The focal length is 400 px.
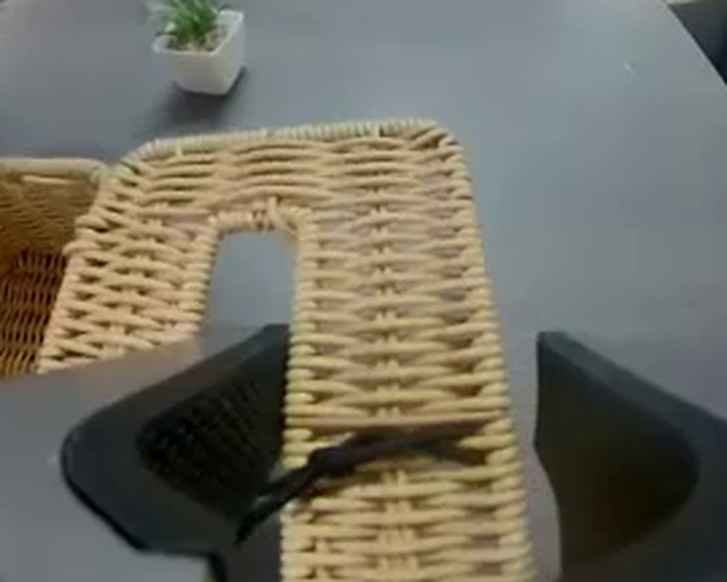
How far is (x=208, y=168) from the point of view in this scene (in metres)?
0.135

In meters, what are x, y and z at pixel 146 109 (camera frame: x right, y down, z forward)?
(-0.171, -0.127, 0.275)

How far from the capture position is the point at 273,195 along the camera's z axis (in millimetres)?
126

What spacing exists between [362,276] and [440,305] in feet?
0.072

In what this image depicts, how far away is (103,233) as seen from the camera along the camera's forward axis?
13.0 centimetres

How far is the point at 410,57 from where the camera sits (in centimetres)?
29.1

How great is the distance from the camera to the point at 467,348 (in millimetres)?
102

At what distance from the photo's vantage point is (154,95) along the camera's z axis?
0.916 feet

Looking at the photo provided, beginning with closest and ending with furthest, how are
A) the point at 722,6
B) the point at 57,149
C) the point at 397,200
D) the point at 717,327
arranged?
1. the point at 397,200
2. the point at 717,327
3. the point at 57,149
4. the point at 722,6

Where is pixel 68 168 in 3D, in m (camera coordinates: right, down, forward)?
(-0.121, -0.040, 0.145)

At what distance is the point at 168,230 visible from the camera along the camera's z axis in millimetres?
129

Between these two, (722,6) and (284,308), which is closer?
(284,308)

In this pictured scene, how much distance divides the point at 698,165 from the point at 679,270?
10.6 centimetres

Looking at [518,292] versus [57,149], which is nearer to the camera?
[518,292]

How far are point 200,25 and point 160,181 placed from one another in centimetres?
16.9

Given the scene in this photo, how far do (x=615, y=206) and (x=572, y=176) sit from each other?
35 mm

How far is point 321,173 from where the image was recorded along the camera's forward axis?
4.99 inches

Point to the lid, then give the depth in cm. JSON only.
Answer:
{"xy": [343, 324], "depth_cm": 10.7}
